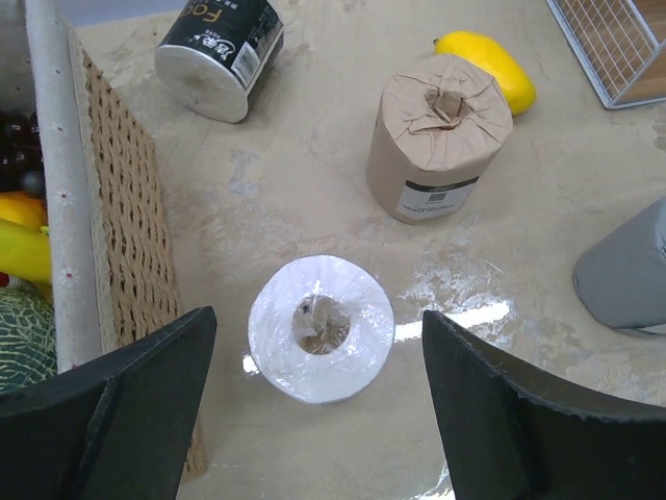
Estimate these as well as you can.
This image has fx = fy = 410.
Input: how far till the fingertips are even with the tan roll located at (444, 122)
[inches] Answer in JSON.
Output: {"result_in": 8.4}
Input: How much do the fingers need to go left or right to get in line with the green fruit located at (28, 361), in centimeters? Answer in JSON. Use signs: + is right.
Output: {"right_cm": -14.0}
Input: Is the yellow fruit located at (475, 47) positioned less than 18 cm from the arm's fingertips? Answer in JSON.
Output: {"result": false}
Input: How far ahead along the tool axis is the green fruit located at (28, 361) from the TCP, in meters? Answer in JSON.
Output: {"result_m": 0.009}
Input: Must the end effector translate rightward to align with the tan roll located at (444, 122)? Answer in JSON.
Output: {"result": true}
